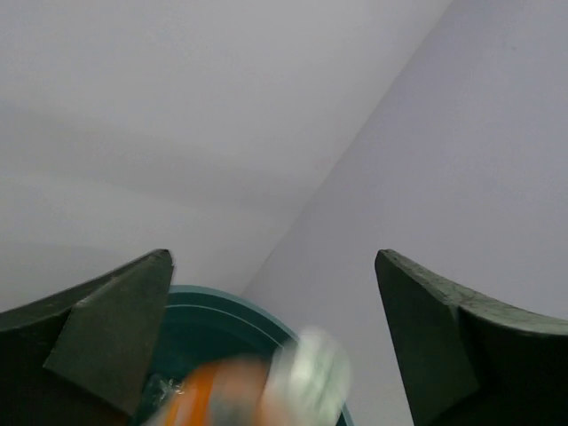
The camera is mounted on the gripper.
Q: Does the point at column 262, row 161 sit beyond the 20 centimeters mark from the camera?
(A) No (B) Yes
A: B
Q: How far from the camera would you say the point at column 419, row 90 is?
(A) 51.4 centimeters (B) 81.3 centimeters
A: A
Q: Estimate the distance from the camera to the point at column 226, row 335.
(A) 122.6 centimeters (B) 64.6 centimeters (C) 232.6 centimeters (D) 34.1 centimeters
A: D
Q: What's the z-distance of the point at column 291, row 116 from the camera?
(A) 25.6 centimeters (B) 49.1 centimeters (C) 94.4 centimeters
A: B
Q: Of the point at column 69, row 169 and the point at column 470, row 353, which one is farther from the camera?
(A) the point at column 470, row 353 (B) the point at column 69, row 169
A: B
